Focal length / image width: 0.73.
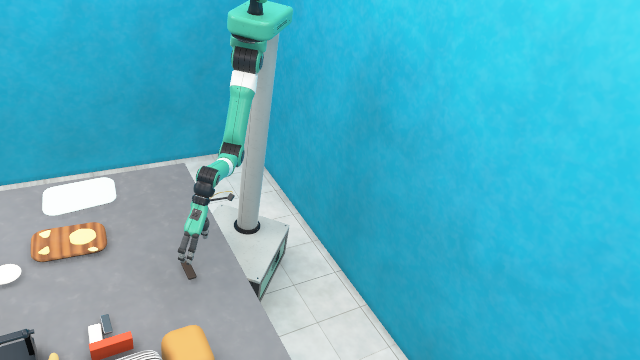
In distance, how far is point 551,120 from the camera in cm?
162.3

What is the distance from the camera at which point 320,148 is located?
3.028m

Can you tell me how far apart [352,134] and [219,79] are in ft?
4.436

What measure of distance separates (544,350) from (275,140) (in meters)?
2.355

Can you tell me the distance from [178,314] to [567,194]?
1430 millimetres

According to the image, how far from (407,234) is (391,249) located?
182 millimetres

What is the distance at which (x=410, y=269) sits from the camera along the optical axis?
2.439 meters

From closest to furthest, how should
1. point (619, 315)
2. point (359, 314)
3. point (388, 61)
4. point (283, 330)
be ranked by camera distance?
point (619, 315) → point (388, 61) → point (283, 330) → point (359, 314)

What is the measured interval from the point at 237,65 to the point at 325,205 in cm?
135.4

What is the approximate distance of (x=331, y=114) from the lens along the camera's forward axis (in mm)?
2843

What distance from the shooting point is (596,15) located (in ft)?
4.717

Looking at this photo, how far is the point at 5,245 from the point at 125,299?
1.818 ft

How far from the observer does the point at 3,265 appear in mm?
1750

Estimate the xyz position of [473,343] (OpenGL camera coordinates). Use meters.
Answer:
(0.693, -0.738, -2.135)

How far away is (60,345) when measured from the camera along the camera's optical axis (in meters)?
1.541

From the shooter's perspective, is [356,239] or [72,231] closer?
[72,231]

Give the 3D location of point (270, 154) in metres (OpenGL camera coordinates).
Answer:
(-0.390, 0.201, -3.726)

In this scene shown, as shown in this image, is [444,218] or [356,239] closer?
[444,218]

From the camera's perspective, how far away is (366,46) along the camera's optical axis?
2438mm

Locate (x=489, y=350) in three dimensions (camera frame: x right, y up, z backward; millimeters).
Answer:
(737, -742, -2057)

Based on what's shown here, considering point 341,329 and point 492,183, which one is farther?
point 341,329

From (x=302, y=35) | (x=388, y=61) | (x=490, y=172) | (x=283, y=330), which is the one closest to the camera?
(x=490, y=172)

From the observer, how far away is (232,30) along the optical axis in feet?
6.269
